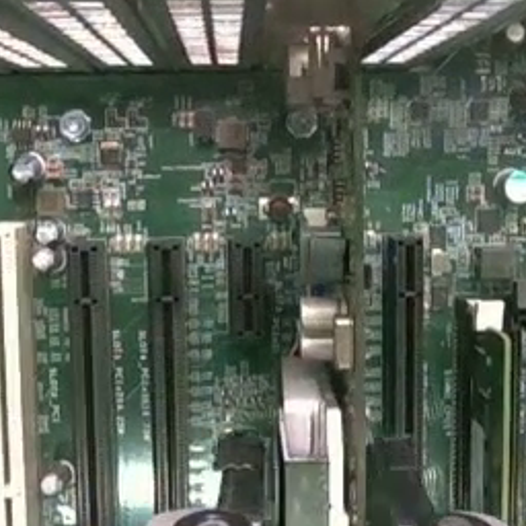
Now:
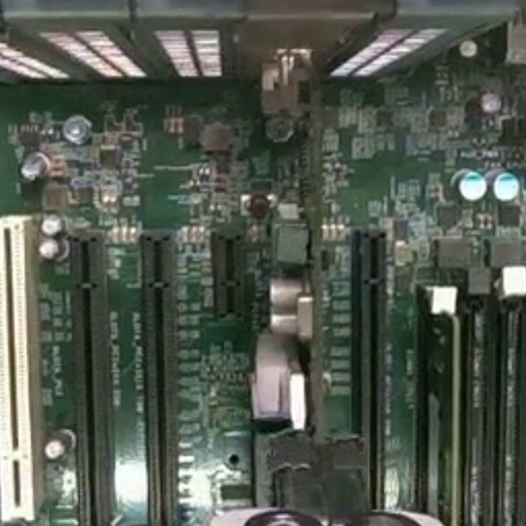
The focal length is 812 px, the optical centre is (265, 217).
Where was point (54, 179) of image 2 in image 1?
[50, 181]
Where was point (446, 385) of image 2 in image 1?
[494, 411]
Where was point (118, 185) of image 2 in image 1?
[121, 188]
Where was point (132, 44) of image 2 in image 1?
[138, 19]
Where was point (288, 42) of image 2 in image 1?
[325, 16]
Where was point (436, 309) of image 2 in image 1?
[481, 325]
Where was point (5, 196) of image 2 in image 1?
out of view
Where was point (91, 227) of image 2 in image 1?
[91, 234]
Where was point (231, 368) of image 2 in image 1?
[248, 392]
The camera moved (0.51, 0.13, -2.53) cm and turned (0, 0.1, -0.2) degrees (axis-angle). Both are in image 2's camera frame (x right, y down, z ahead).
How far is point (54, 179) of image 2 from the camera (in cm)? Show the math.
In image 1: (50, 181)
Lens distortion: small
Without the rotation = (50, 181) rotated by (0, -0.1, 0.2) degrees = (49, 180)
Shift in x = 49 − 54 = -5 px, too small to triangulate
Depth ≈ 23.4 cm
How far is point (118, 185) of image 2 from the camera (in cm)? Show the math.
In image 1: (121, 188)
Lens distortion: small
Without the rotation = (121, 188) rotated by (0, -0.1, 0.2) degrees = (120, 187)
Shift in x = 120 − 118 = 2 px, too small to triangulate
Depth ≈ 23.5 cm
